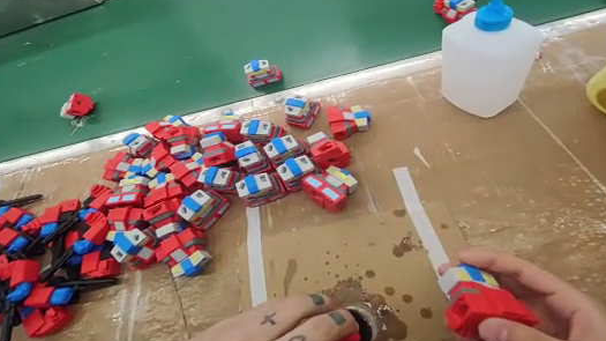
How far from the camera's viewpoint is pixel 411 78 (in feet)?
1.502

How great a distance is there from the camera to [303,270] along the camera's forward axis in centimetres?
41.1

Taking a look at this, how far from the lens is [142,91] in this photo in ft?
2.143

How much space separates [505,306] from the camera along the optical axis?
11.23 inches

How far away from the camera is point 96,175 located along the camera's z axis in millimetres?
549

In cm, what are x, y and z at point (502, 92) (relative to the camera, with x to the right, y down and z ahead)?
(20.6, -10.5, 36.6)

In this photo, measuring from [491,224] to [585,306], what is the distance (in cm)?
10.0

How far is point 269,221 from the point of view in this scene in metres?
0.443

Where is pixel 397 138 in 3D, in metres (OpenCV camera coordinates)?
(0.110, -0.050, 0.433)

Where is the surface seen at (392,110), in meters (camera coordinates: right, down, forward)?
(0.111, -0.097, 0.446)

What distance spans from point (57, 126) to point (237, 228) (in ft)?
1.481

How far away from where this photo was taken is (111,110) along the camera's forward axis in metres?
0.612

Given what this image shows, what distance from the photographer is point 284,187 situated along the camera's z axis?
1.419 feet

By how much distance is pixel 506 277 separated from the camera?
333 millimetres
